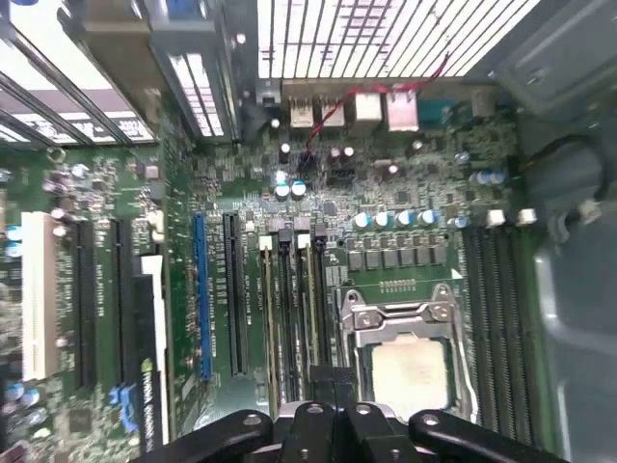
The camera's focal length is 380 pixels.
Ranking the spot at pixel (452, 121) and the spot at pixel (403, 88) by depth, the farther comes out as the spot at pixel (452, 121).
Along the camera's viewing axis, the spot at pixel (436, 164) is 239 mm out.
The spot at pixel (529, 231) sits 240 mm from the camera.
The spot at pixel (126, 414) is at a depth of 193 mm.
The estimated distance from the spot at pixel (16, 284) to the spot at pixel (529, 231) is 301 mm.
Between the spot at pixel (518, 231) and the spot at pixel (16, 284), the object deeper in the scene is the spot at pixel (518, 231).
